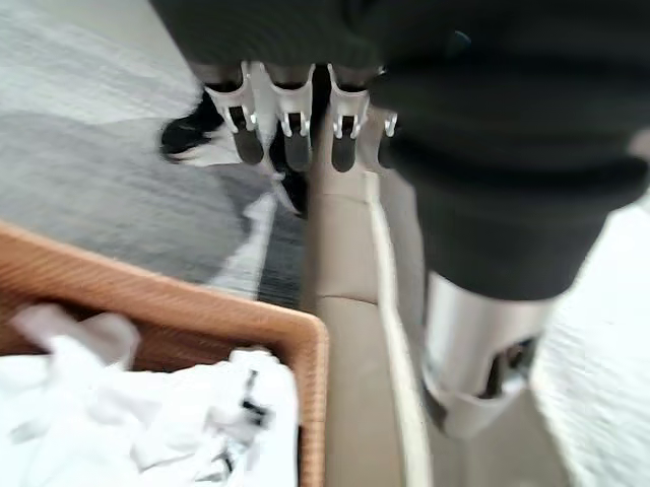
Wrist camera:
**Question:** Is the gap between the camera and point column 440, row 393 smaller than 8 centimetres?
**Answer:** no

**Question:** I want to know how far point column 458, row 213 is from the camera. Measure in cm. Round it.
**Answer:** The depth is 7 centimetres.

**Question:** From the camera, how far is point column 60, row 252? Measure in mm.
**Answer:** That's 266 millimetres.

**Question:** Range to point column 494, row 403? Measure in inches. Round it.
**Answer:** 4 inches.

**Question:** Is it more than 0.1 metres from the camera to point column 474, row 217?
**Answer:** no

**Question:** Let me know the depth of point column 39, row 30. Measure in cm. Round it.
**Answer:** The camera is 77 centimetres from point column 39, row 30.

